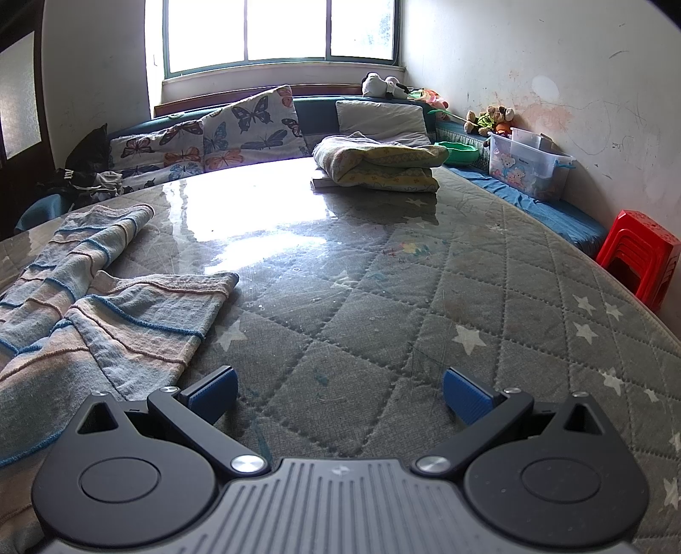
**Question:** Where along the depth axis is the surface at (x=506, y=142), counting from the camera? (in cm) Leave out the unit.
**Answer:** 128.4

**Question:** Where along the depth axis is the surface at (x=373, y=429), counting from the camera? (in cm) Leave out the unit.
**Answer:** 13.4

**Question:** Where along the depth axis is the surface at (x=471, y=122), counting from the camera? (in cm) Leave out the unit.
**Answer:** 165.9

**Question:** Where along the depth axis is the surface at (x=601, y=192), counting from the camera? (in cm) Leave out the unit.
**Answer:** 107.4

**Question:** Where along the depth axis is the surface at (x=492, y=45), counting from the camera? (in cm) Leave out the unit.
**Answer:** 135.0

